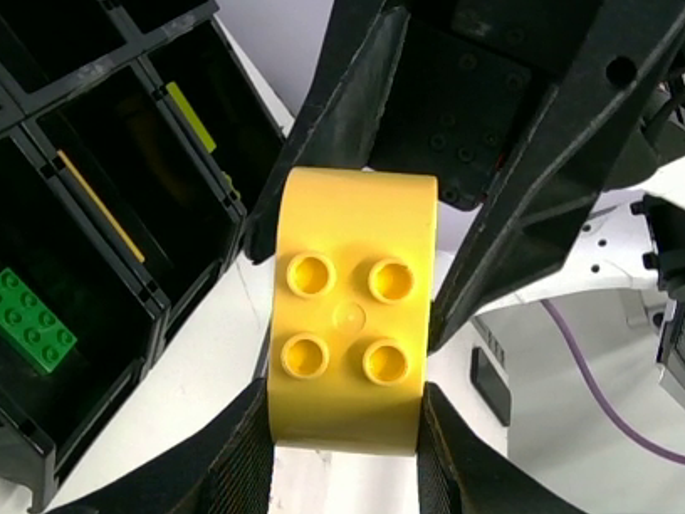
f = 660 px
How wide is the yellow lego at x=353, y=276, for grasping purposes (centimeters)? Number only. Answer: 3.1
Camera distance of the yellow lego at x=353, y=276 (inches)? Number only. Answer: 5.1
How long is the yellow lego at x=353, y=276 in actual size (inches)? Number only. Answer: 2.2
